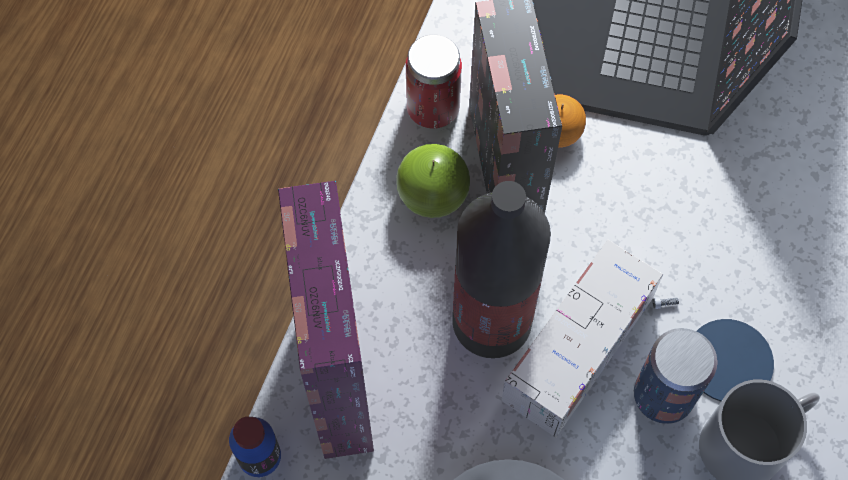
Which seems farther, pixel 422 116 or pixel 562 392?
pixel 422 116

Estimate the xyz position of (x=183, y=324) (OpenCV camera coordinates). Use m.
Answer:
(-0.409, 0.144, 2.187)

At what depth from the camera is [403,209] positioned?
147.4 centimetres

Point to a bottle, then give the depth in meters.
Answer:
[255,446], 1.272 meters

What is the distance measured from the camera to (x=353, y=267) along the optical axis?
1444 mm

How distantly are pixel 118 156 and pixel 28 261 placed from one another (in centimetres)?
24.7

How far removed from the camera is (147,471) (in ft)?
6.835

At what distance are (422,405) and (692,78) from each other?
0.513 m

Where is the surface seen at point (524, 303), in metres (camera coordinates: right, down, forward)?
(0.099, 0.063, 1.271)

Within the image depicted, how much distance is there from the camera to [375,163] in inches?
58.99

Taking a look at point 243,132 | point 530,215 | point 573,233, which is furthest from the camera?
point 243,132

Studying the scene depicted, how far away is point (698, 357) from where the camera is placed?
1272mm

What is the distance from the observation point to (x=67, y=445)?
6.894ft

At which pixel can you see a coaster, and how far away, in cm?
[736,355], 139.7 cm

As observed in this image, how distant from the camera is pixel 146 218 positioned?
2.269m

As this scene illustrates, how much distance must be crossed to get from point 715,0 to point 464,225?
1.873ft

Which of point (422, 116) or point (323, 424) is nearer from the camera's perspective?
point (323, 424)

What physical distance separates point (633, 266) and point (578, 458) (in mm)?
211

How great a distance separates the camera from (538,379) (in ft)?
4.324
